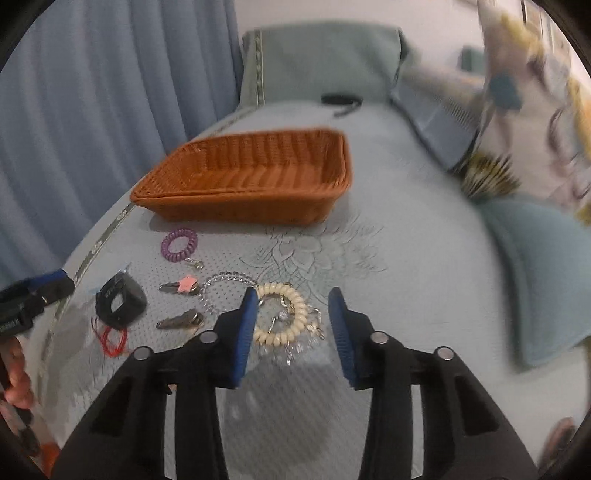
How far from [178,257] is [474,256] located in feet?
1.211

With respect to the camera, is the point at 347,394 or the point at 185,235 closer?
the point at 347,394

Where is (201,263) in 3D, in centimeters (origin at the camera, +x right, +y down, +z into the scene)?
(-10.5, 2.6, 24.1)

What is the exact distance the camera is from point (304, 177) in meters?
0.328

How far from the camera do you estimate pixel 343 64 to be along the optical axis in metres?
0.810

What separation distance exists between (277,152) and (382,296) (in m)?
0.277

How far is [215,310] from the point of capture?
200 mm

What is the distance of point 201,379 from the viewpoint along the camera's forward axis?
0.183 feet

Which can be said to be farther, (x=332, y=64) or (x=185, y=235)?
(x=332, y=64)

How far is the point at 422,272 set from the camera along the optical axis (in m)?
0.211

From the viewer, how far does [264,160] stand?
366mm

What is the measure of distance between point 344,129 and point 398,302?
49.3 centimetres

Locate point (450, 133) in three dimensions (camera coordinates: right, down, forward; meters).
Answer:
(0.339, -0.231, 0.368)

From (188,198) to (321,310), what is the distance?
18.2 cm

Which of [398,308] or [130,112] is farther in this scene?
[130,112]

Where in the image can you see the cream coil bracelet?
[283,314]

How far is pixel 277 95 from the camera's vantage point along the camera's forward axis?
954 millimetres

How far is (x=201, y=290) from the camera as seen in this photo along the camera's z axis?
0.216 meters
